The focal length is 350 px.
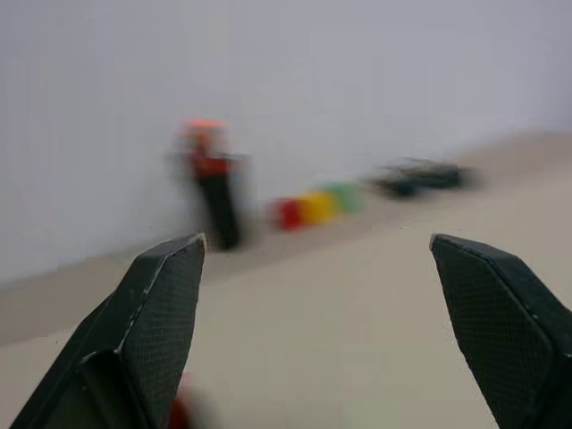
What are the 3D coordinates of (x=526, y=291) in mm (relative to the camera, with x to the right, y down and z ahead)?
(46, 14, 66)

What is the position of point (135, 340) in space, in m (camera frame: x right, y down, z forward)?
(-0.026, 0.021, 0.061)

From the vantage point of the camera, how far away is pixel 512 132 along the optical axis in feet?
2.661

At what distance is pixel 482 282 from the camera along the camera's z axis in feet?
0.249

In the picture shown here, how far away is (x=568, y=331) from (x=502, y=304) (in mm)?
12

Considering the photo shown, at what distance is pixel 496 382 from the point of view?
0.072 m

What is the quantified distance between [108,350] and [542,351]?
0.237 feet

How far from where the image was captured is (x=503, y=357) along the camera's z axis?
0.069 m

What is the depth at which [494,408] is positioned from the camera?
0.073 metres

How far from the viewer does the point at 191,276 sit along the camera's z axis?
0.092m

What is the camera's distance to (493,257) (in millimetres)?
75

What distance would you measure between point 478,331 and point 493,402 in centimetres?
1.4

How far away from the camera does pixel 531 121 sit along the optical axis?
0.857 metres

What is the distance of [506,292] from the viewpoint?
0.067 metres

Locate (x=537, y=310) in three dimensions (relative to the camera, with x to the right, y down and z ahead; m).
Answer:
(0.045, 0.017, 0.062)

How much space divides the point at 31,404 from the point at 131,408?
1.5cm

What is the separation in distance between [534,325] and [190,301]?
0.074 m
